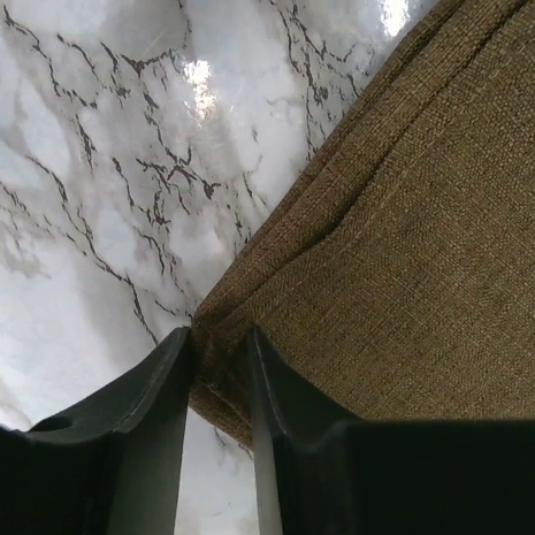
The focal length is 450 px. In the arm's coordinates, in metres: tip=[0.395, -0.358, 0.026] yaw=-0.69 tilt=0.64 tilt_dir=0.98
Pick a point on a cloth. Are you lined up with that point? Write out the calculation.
Cloth: at (421, 275)
Going straight down, the gripper lands at: (218, 336)
Error right in the picture ≈ 0.065 m
Error up in the picture ≈ 0.021 m
Picture right, in the arm's axes = (cos(yaw), sin(yaw)) = (cos(-0.69), sin(-0.69)) = (0.771, -0.637)
Picture up, in the arm's axes = (-sin(yaw), cos(yaw)) = (0.637, 0.771)
Move = error right * picture right + error up * picture up = 0.065 * (0.771, -0.637) + 0.021 * (0.637, 0.771) = (0.063, -0.025) m
Target = tip + move = (0.395, -0.358) + (0.063, -0.025) = (0.458, -0.383) m
Distance to move = sqrt(0.063^2 + (-0.025)^2) = 0.068 m
Lined up (within 0.02 m)? 0.068 >= 0.02, so no
